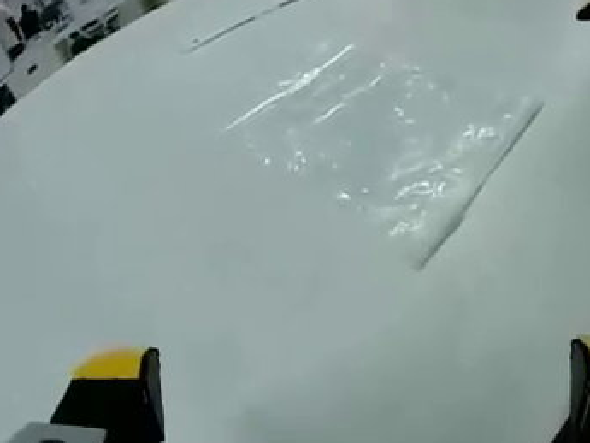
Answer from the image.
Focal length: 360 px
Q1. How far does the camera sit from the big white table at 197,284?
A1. 21.0 cm

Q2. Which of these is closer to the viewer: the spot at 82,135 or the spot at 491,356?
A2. the spot at 491,356

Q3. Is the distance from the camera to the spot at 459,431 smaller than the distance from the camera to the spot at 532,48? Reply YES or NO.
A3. YES

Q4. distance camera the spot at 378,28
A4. 37.2 cm

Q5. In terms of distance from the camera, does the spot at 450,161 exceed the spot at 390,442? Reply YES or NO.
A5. YES

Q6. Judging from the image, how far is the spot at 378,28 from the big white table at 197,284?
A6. 34.4 cm

